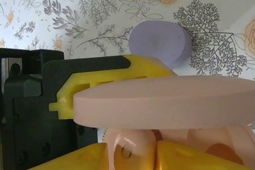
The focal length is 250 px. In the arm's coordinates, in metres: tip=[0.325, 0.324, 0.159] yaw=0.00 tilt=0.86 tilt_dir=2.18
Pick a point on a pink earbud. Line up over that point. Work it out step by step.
Pink earbud: pixel (135, 156)
Spot straight below the gripper: (133, 155)
Gap right in the image ≈ 0.005 m
Gap up in the image ≈ 0.001 m
Image right, in the arm's axes = (cos(yaw), sin(yaw)) = (cos(0.00), sin(0.00)) = (1.000, 0.000)
Image up, in the arm's axes = (-sin(yaw), cos(yaw)) = (0.000, 1.000)
Move = gap right × image right + gap up × image up = 0.005 × (1.000, 0.000) + 0.001 × (0.000, 1.000) = (0.005, 0.001) m
Goal = tip + move = (0.325, 0.324) + (0.005, 0.001) = (0.330, 0.325) m
Distance to move = √(0.005² + 0.001²) = 0.005 m
Lined up before the move (within 0.02 m)? 0.005 < 0.02, so yes
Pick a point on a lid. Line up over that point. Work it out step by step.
Lid: pixel (170, 101)
Spot straight below the gripper: (133, 155)
Gap right in the image ≈ 0.029 m
Gap up in the image ≈ 0.017 m
Image right, in the arm's axes = (cos(yaw), sin(yaw)) = (cos(0.00), sin(0.00)) = (1.000, 0.000)
Image up, in the arm's axes = (-sin(yaw), cos(yaw)) = (0.000, 1.000)
Move = gap right × image right + gap up × image up = 0.029 × (1.000, 0.000) + 0.017 × (0.000, 1.000) = (0.029, 0.017) m
Goal = tip + move = (0.325, 0.324) + (0.029, 0.017) = (0.354, 0.341) m
Distance to move = √(0.029² + 0.017²) = 0.034 m
Lined up before the move (within 0.02 m)? 0.034 ≥ 0.02, so no
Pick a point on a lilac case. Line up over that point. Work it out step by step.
Lilac case: pixel (159, 43)
Spot straight below the gripper: (133, 155)
Gap right in the image ≈ -0.045 m (measured parallel to the ground, though from here the point appears right of the landing spot)
Gap up in the image ≈ 0.079 m
Image right, in the arm's axes = (cos(yaw), sin(yaw)) = (cos(0.00), sin(0.00)) = (1.000, 0.000)
Image up, in the arm's axes = (-sin(yaw), cos(yaw)) = (0.000, 1.000)
Move = gap right × image right + gap up × image up = -0.045 × (1.000, 0.000) + 0.079 × (0.000, 1.000) = (-0.045, 0.079) m
Goal = tip + move = (0.325, 0.324) + (-0.045, 0.079) = (0.280, 0.403) m
Distance to move = √((-0.045)² + 0.079²) = 0.091 m
Lined up before the move (within 0.02 m)? 0.091 ≥ 0.02, so no
